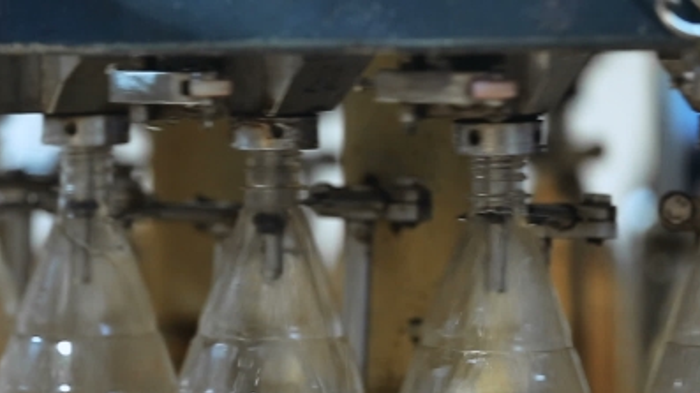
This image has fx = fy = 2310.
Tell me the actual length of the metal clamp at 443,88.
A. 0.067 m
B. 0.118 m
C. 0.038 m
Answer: A.
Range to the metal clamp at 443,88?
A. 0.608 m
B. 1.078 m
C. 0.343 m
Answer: B.
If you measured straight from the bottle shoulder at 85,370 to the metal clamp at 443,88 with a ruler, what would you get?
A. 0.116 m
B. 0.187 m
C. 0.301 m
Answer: C.
